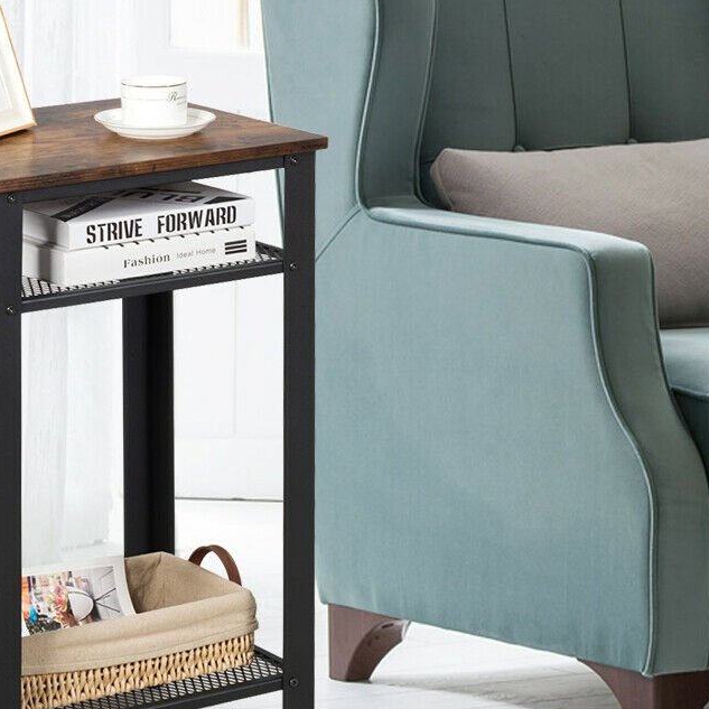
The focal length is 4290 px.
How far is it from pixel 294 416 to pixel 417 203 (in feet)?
2.15

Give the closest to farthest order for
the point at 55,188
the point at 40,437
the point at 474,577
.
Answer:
the point at 55,188 < the point at 474,577 < the point at 40,437

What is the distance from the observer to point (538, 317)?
4881 mm

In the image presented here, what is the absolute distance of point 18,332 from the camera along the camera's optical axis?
4424mm

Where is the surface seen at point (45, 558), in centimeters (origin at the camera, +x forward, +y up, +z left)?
(646, -31, 47)

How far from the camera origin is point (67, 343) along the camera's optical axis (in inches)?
254

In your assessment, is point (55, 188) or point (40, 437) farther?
point (40, 437)

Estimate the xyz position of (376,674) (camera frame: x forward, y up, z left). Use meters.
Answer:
(5.64, -0.42, -0.03)

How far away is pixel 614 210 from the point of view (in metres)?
5.40

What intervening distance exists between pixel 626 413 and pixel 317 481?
788 millimetres

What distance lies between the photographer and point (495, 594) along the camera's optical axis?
16.9 ft

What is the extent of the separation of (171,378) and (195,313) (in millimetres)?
1904

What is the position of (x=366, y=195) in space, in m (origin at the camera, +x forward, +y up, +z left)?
(5.32, 0.20, -0.02)

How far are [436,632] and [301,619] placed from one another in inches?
43.8

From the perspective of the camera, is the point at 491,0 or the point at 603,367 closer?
the point at 603,367

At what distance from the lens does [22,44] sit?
629cm

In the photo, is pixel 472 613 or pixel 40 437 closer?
pixel 472 613

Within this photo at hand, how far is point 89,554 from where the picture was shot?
6691 millimetres

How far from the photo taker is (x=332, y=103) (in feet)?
17.5

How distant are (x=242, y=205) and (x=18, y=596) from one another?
1.66ft

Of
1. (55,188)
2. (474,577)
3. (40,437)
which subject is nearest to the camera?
(55,188)

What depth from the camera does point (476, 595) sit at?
5.19 meters

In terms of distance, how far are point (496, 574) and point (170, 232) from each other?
2.48 ft
